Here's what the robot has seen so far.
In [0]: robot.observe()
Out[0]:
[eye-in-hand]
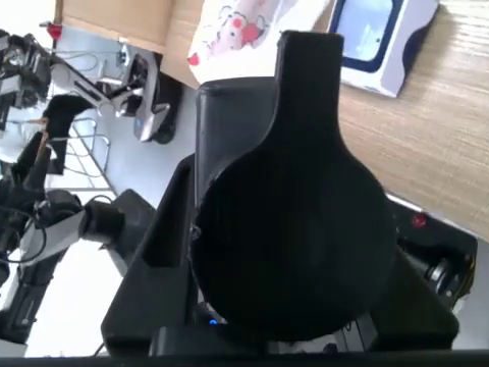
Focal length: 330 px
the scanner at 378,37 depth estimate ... 37.0 centimeters
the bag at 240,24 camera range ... 61.4 centimeters
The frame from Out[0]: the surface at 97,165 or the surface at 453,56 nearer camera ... the surface at 453,56
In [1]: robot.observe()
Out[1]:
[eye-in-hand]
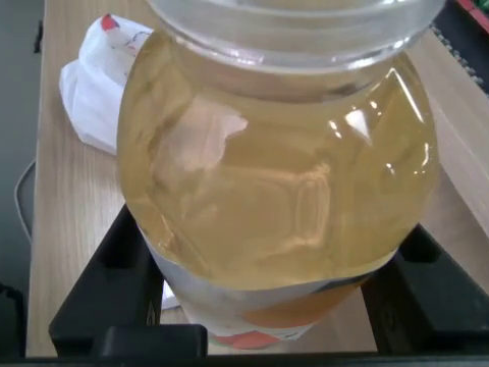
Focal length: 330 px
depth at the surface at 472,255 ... 33.8 centimeters
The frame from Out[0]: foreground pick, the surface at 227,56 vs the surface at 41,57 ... the surface at 227,56
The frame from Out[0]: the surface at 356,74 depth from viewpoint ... 39.4 centimeters
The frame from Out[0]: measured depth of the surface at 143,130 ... 206.5 centimeters
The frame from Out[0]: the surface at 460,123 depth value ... 36.6 centimeters
